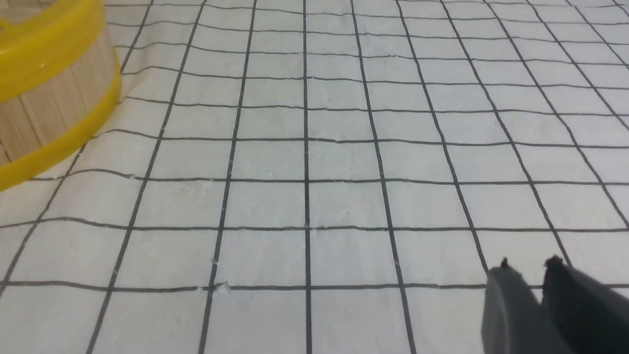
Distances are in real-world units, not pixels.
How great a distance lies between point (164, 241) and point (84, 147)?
0.10 m

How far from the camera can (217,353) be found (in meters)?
0.23

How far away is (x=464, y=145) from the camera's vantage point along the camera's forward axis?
0.34m

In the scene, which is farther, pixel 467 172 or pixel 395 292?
pixel 467 172

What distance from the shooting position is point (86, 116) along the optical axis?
0.33 metres

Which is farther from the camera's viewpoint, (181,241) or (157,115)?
(157,115)

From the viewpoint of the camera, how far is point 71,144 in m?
0.32

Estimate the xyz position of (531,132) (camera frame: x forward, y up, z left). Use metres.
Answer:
(0.356, 0.032, -0.156)

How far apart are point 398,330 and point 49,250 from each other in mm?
184

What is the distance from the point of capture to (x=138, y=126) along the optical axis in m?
0.34

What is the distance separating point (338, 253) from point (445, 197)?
8.1 cm

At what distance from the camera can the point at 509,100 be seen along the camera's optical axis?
0.39m

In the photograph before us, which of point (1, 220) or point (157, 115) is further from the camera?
point (157, 115)

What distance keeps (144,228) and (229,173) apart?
0.201 ft

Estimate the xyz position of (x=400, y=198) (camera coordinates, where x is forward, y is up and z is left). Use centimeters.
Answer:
(30.2, -1.3, -5.2)

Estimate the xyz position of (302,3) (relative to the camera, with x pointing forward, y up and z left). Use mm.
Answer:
(502, 175, 12)

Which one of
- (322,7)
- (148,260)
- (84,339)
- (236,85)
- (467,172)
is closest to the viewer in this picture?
(84,339)

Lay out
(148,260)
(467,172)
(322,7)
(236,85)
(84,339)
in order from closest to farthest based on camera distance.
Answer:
(84,339) < (148,260) < (467,172) < (236,85) < (322,7)

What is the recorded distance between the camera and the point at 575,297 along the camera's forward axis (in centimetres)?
10.4

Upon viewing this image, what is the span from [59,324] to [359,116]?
228 millimetres

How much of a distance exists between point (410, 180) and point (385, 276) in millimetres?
77

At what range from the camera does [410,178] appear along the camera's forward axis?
31.5 centimetres

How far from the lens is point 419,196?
0.996 feet
